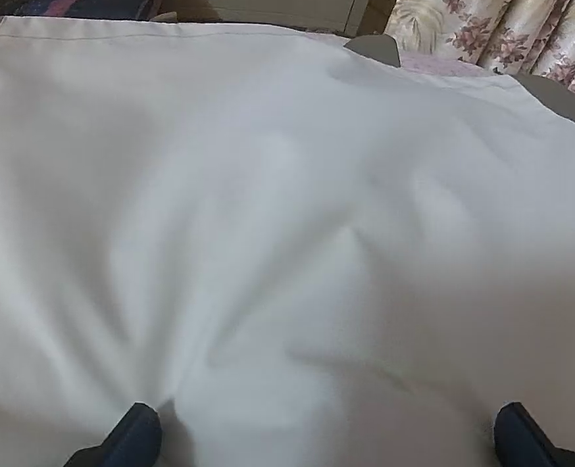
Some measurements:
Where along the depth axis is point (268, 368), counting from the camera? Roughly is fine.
107mm.
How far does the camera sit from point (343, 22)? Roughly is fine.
2430mm.
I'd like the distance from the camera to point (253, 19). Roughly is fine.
2342mm.
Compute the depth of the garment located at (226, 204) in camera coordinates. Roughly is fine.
150mm.
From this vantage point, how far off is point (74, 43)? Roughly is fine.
196mm.
